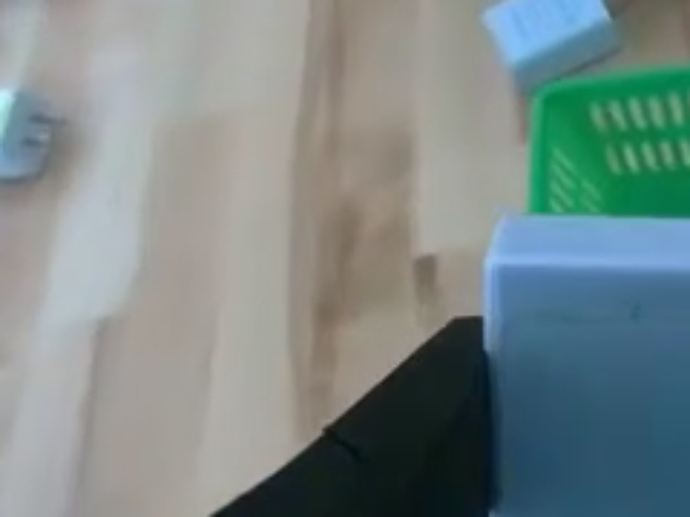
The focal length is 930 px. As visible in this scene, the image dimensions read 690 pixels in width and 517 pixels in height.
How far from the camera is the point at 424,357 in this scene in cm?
9.1

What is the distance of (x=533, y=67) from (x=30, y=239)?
0.823 feet

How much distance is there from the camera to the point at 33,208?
486 millimetres

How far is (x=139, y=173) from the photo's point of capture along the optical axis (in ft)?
1.527

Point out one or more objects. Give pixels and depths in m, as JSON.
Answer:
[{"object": "pale blue-white block", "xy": [654, 308], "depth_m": 0.088}]

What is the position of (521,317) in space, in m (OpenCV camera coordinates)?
(0.018, 0.006, 0.092)

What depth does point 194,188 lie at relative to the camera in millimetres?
447

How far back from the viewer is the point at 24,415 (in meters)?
0.434

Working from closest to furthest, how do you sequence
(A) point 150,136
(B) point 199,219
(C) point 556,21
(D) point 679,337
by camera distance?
1. (D) point 679,337
2. (C) point 556,21
3. (B) point 199,219
4. (A) point 150,136

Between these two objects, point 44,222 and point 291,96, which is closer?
point 291,96

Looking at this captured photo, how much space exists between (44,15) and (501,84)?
0.278m

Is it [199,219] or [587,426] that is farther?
[199,219]

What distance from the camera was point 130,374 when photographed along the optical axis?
41.9 cm

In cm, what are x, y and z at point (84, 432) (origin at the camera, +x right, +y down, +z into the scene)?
(-10.1, 6.9, 41.6)

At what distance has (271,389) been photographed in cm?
38.5

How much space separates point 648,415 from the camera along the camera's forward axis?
9.1cm
